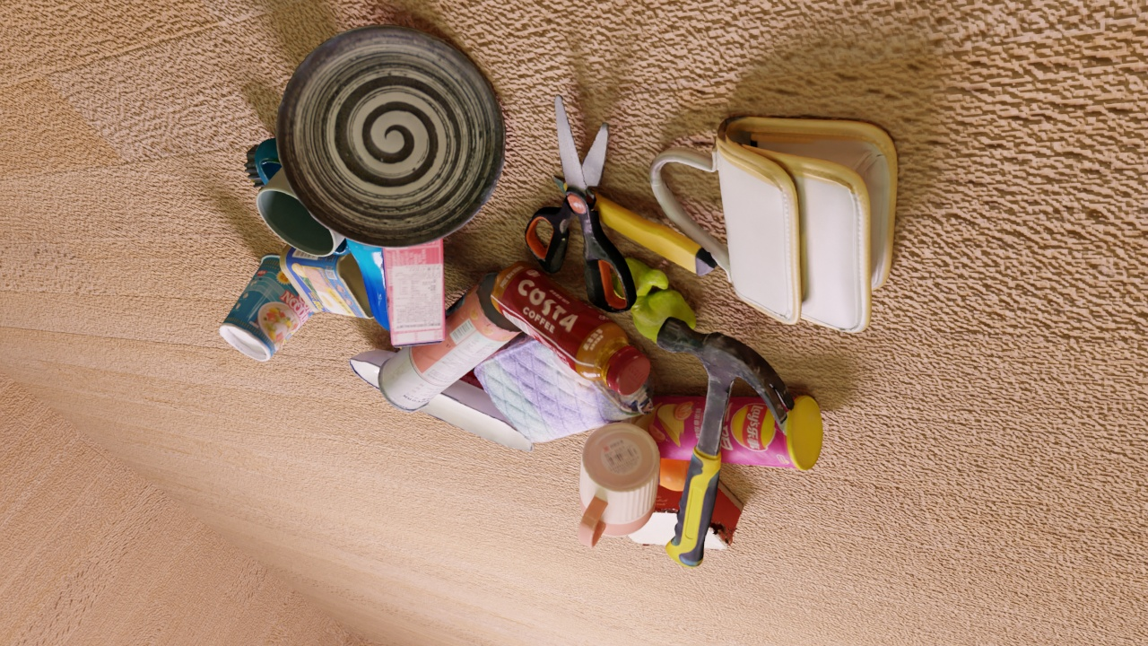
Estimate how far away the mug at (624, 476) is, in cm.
84.3
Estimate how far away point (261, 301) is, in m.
0.989
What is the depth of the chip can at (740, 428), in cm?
84.8
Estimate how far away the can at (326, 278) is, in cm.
95.1
